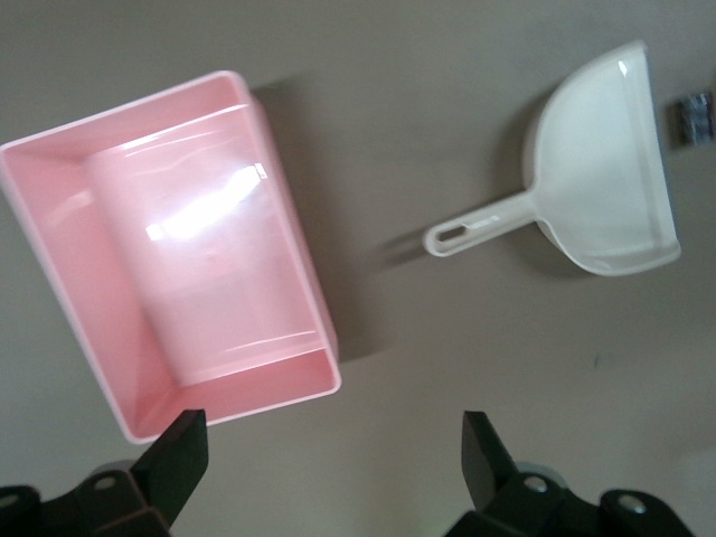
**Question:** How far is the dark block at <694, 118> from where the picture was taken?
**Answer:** Approx. 47.4 centimetres

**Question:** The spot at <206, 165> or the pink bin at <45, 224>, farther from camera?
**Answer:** The spot at <206, 165>

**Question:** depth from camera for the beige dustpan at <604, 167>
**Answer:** Approx. 48.3 centimetres

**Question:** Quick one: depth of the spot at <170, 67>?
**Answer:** Approx. 46.7 centimetres

